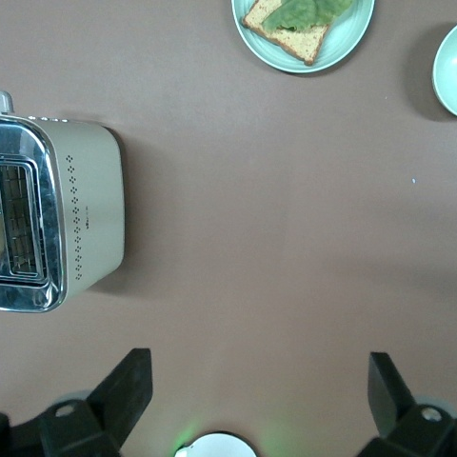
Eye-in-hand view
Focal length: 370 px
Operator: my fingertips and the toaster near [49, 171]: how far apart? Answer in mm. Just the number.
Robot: 410
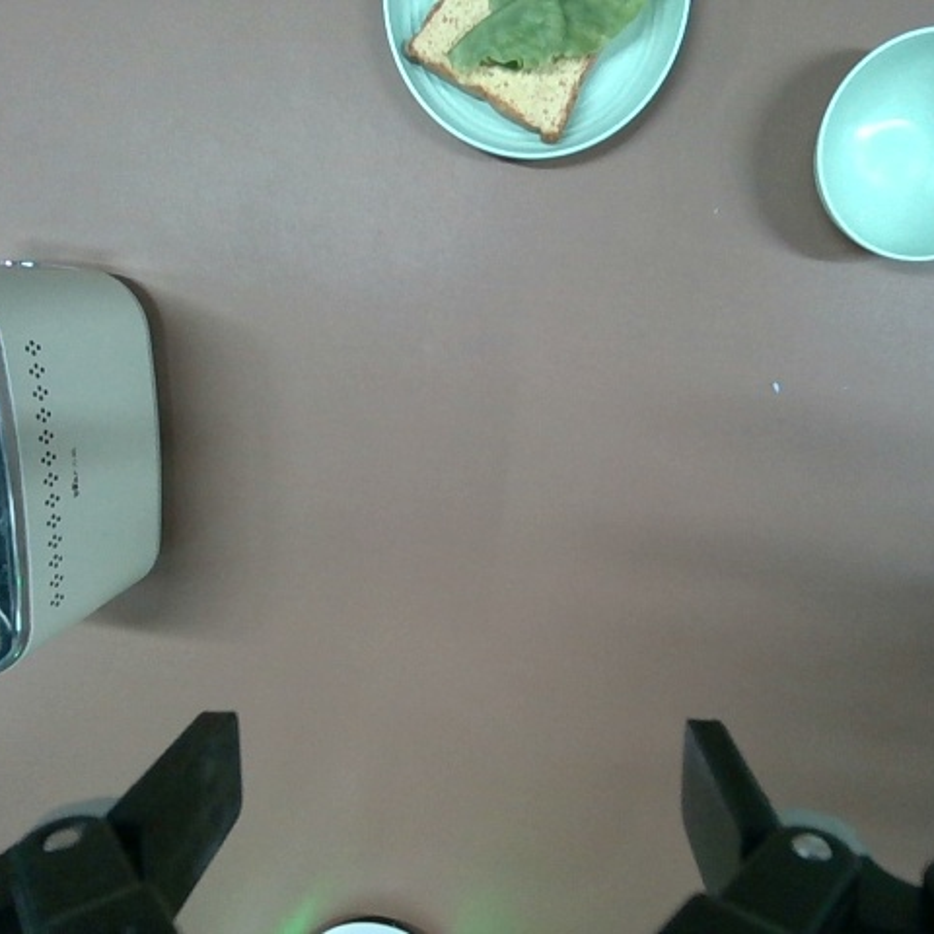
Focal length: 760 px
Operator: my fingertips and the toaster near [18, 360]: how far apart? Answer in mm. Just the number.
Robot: 402
